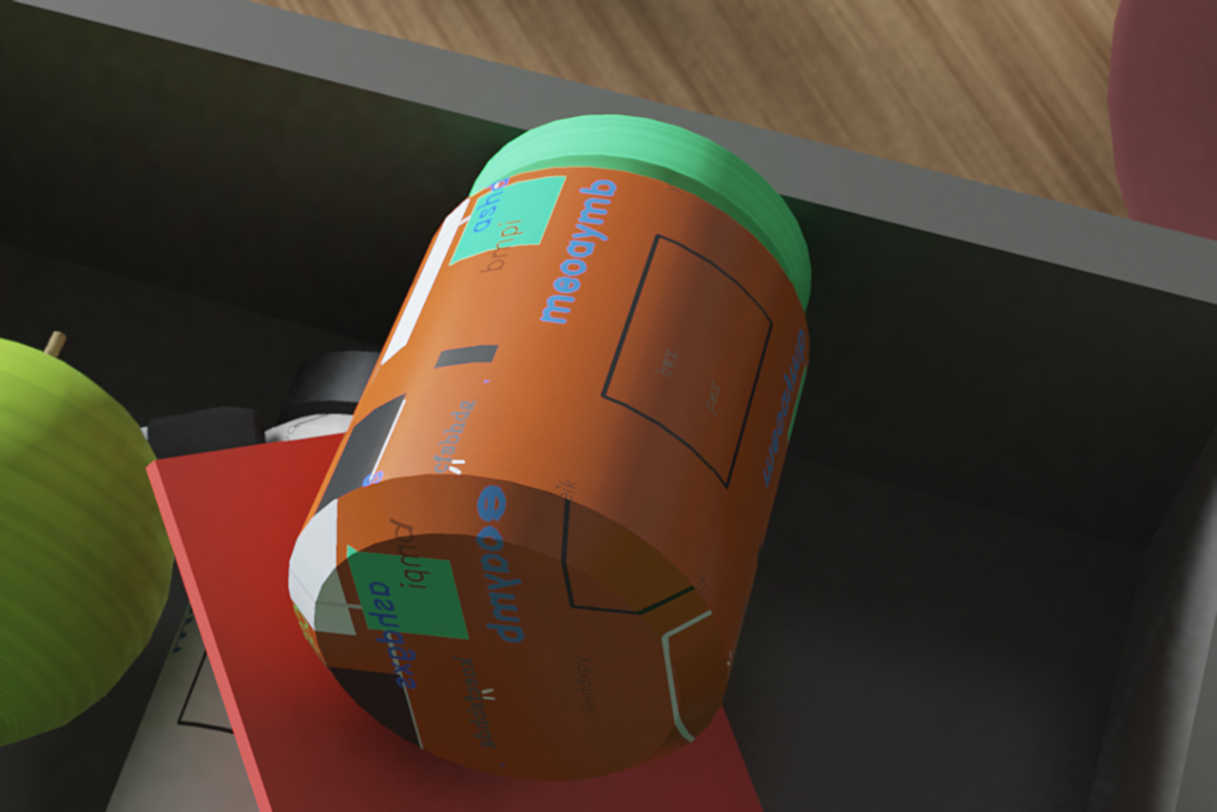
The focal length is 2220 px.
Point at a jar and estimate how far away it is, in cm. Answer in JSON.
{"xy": [566, 457], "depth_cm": 31.9}
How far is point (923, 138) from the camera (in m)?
0.531
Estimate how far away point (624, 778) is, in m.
0.394
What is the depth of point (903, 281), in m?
0.406
